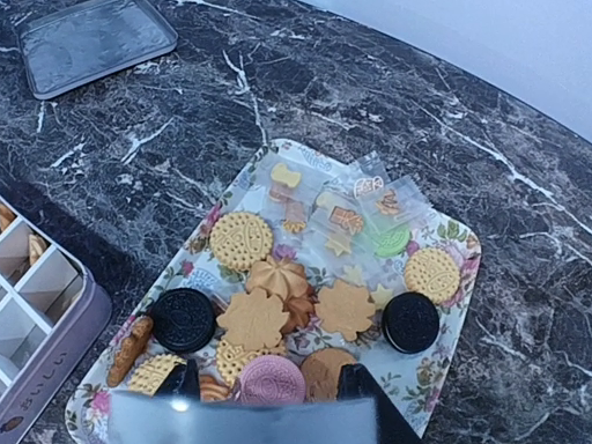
Along the approach direction, how far must the gripper still advance to reach the brown cookie at column 343, row 308? Answer: About 13.7cm
The flower-patterned tray at column 411, row 379 closer than 38cm to the fingertips? Reply YES or NO. Answer: YES
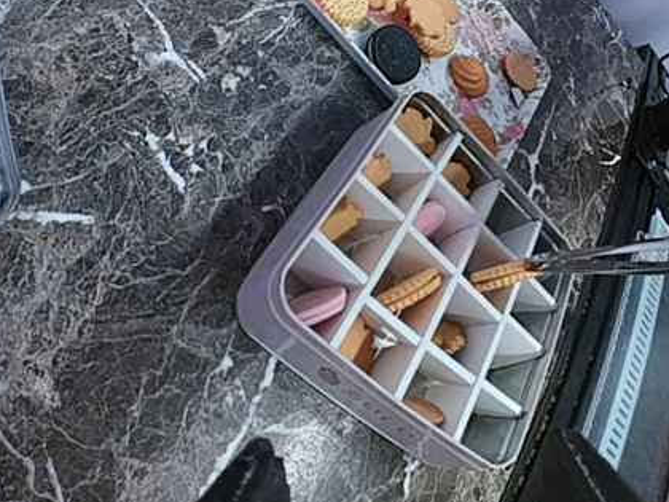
Along the approach direction, how far must the gripper still advance to reach the orange cookie at column 469, row 72? Answer: About 40.0cm
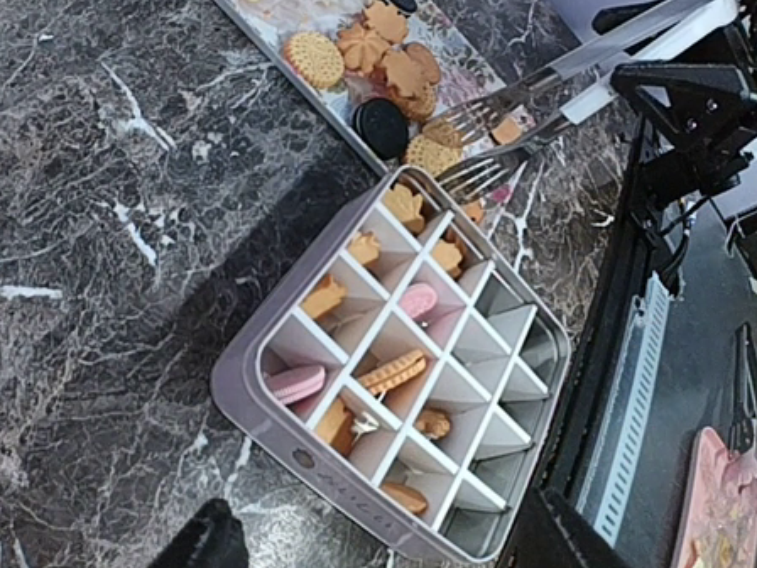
Along the approach direction, how far must the gripper still advance to reach the brown cookie at column 382, row 17? Answer: About 43.4cm
